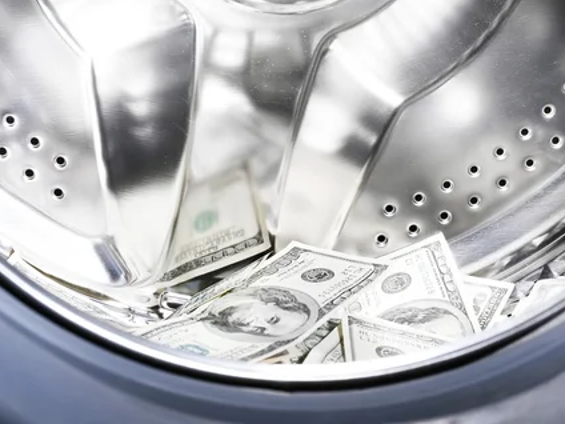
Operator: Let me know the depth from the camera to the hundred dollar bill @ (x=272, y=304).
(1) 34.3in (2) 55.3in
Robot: (1)
